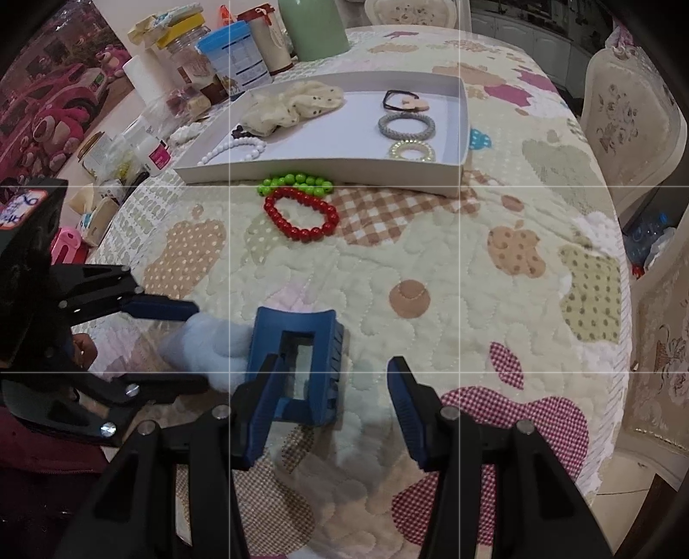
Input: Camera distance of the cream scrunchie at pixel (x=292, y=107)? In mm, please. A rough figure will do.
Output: 254 mm
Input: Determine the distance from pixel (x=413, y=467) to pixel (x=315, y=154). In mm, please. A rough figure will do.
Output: 279 mm
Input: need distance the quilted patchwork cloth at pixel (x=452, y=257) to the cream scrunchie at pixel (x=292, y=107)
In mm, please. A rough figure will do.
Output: 251 mm
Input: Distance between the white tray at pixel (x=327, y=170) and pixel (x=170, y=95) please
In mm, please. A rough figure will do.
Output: 486 mm
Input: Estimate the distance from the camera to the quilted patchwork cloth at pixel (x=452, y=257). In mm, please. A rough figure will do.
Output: 167 mm
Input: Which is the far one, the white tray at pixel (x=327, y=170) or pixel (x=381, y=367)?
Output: the white tray at pixel (x=327, y=170)
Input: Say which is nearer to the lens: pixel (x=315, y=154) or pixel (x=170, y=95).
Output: pixel (x=315, y=154)
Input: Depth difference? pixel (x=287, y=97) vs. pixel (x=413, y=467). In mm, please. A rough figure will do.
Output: 152 mm
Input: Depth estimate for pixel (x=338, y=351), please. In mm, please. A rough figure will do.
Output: 150 mm
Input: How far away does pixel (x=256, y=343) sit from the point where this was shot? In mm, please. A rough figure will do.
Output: 145 mm
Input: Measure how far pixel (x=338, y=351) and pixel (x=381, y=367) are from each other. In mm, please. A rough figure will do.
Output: 28 mm
